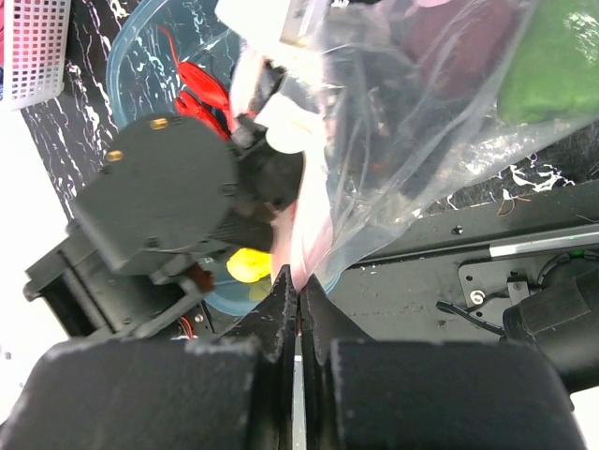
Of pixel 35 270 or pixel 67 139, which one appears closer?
pixel 35 270

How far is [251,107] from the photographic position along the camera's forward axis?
210mm

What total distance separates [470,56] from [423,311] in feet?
0.854

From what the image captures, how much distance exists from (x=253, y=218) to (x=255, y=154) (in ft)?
0.121

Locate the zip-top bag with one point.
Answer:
(402, 141)

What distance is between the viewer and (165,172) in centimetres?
14.4

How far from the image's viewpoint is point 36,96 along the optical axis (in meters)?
0.594

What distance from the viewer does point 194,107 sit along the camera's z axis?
44.9 centimetres

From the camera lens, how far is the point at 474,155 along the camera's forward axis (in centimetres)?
31.3

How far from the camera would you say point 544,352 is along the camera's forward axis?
22.3 cm

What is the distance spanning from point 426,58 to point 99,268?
0.276 meters

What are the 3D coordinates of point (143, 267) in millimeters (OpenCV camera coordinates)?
(-71, 17, 163)

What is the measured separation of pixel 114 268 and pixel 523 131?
0.306 metres

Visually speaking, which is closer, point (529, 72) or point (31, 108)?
point (529, 72)

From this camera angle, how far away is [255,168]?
0.209 meters

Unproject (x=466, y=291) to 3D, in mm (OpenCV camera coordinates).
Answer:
(167, 64, 374)

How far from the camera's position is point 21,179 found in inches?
30.22

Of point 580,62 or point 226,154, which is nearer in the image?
point 226,154
